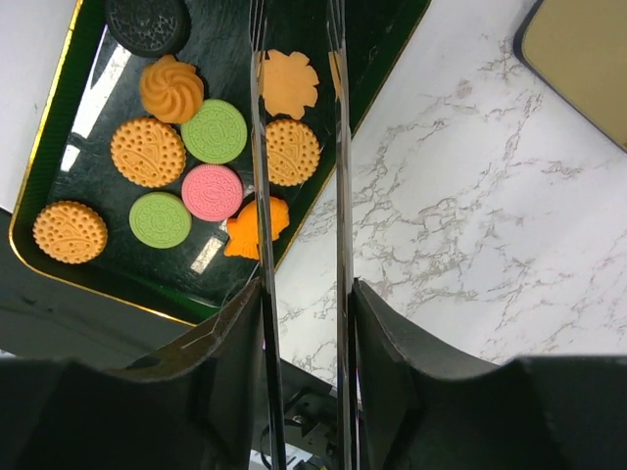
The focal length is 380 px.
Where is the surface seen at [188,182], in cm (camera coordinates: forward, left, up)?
(27.7, 8.9, 3.9)

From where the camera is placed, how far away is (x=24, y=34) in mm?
236

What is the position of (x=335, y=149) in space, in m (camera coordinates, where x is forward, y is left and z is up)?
(0.280, -0.017, 0.063)

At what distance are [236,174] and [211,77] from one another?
0.068 metres

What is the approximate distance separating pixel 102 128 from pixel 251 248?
0.133 metres

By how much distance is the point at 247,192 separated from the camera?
292 mm

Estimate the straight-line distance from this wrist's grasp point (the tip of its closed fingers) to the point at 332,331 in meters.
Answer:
0.230

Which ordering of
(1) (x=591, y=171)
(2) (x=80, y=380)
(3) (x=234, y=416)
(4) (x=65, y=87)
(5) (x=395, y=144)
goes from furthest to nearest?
(1) (x=591, y=171), (5) (x=395, y=144), (4) (x=65, y=87), (3) (x=234, y=416), (2) (x=80, y=380)

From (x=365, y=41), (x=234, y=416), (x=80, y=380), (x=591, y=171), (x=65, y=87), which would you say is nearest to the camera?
(x=80, y=380)

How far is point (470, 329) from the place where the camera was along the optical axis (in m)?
0.391

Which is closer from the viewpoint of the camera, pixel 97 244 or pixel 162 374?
pixel 162 374

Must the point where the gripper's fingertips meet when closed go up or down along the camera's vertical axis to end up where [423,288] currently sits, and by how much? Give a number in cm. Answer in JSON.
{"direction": "down", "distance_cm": 2.9}

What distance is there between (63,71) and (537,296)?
44.1 centimetres

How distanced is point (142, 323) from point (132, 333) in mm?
14

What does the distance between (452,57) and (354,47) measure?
0.075 m

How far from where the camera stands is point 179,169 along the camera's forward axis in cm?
27.0

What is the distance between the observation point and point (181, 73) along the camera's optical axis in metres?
0.240

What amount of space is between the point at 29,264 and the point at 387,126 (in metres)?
0.281

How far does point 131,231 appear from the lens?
11.57 inches

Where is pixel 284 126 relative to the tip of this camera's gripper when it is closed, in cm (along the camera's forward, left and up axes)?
(11.8, 1.7, 9.7)

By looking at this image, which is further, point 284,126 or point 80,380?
point 284,126

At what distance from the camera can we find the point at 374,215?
12.71 inches

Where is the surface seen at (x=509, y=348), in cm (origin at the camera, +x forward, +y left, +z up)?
(41.1, -21.4, -12.1)

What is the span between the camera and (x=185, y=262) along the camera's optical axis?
0.311 m

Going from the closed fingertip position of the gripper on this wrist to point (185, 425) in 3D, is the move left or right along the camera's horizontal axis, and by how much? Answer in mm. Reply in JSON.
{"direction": "left", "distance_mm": 18}

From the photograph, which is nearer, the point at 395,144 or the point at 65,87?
the point at 65,87

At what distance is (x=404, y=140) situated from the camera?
300mm
